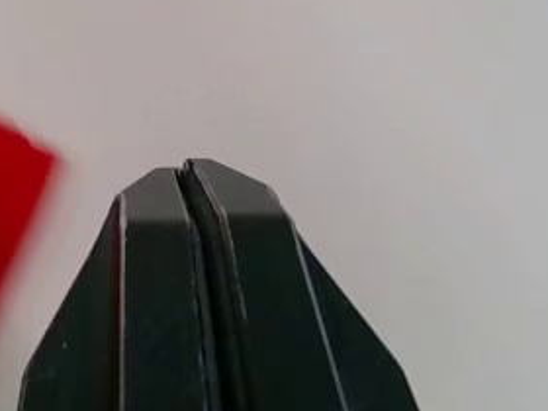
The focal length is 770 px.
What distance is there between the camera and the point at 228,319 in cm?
6.6

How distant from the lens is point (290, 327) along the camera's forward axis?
0.216 feet

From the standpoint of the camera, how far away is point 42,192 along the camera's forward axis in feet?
0.49

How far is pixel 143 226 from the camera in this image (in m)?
0.07

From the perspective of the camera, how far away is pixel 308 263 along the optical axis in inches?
2.91

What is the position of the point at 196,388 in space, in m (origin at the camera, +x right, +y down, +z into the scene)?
(-0.006, 0.014, 0.061)

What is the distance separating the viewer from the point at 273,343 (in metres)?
0.06

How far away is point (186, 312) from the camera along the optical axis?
0.07 meters

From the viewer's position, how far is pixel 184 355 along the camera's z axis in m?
0.06

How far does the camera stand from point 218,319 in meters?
0.07
